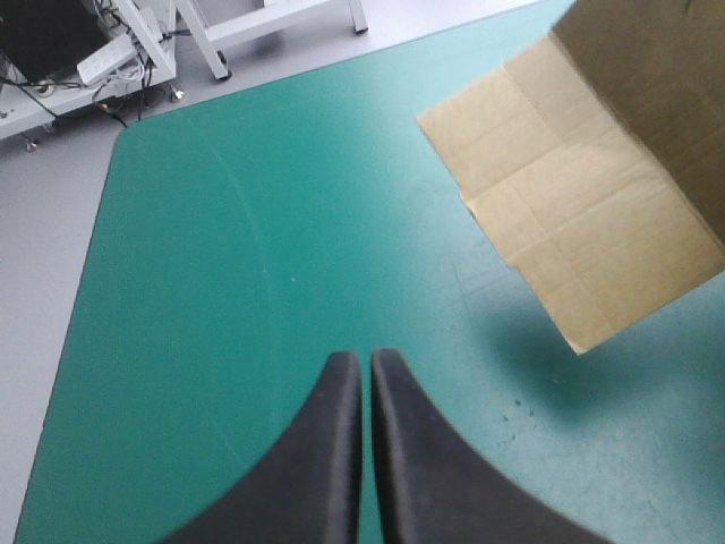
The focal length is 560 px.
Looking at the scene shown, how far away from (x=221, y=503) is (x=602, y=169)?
0.980 ft

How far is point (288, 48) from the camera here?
2016 mm

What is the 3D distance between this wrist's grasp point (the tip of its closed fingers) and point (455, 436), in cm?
3.9

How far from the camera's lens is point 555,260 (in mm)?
304

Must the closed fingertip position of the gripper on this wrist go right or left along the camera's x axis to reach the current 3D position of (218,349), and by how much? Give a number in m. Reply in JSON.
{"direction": "left", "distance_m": 0.116}

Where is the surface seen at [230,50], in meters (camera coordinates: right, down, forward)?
(-0.477, -0.726, 2.110)

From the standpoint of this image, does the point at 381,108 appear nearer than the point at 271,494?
No

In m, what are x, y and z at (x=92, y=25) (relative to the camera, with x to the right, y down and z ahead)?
(-0.884, -0.729, 1.884)

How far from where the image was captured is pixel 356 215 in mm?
502

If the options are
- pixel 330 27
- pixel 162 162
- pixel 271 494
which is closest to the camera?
pixel 271 494

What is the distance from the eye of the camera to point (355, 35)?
195.0 cm

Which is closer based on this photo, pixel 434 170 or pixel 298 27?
pixel 434 170

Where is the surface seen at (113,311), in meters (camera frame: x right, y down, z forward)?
(-0.221, 0.061, 0.512)

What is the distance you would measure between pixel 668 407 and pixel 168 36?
2067mm

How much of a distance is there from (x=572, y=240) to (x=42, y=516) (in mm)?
417

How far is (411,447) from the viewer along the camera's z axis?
79mm

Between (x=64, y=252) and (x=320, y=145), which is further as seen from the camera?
(x=64, y=252)

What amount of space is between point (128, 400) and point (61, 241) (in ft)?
4.920

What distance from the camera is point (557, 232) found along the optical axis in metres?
0.308

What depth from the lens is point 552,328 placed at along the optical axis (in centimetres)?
39.6

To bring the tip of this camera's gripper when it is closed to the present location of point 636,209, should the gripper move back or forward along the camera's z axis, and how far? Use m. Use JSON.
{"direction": "forward", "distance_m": 0.185}

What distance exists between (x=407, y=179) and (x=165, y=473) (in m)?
0.308

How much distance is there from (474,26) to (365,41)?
138.6 centimetres

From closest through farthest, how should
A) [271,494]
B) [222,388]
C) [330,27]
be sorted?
[271,494] → [222,388] → [330,27]

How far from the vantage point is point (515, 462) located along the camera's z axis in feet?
1.156

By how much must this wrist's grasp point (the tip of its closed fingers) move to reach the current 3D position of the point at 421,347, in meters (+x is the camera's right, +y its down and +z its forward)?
(0.046, 0.045, 0.294)

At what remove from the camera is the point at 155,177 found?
0.605 m
